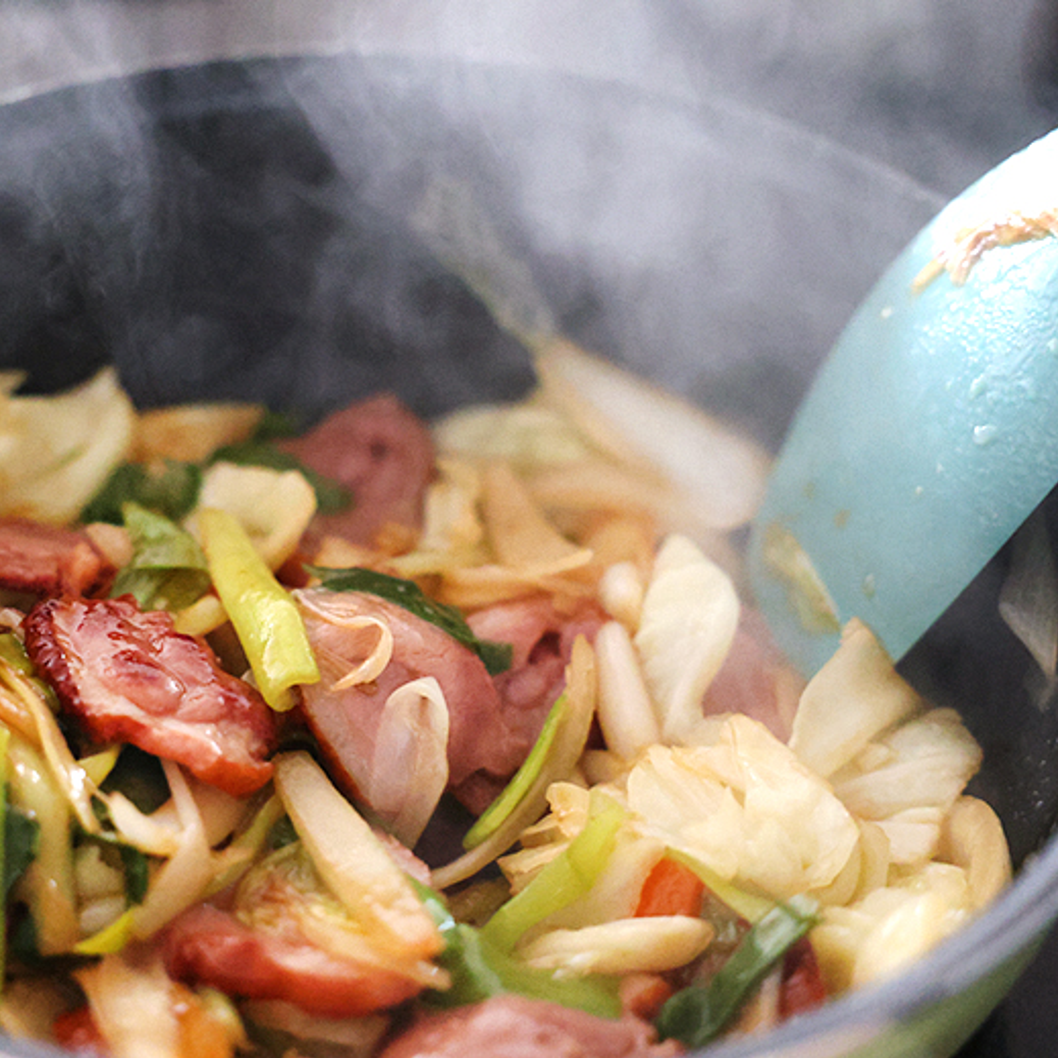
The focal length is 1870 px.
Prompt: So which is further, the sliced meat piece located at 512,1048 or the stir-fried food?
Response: It would be the stir-fried food.

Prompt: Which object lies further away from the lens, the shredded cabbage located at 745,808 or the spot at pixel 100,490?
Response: That would be the spot at pixel 100,490.

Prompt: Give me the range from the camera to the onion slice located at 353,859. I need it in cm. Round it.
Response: 29 centimeters, roughly.

